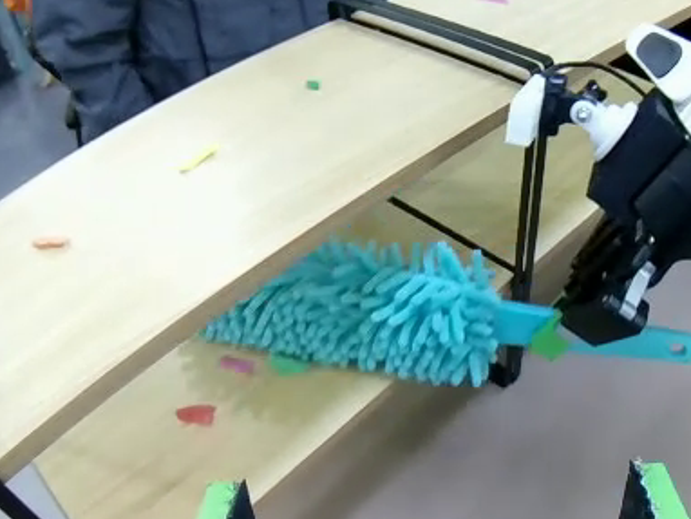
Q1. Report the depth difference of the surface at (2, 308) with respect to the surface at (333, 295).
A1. -5.3in

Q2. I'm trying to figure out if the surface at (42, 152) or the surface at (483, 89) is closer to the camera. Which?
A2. the surface at (483, 89)

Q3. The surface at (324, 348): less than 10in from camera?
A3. no

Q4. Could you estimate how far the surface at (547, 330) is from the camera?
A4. 16.3in

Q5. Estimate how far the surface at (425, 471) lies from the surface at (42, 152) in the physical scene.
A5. 107.8in

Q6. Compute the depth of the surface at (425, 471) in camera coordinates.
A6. 23.4in

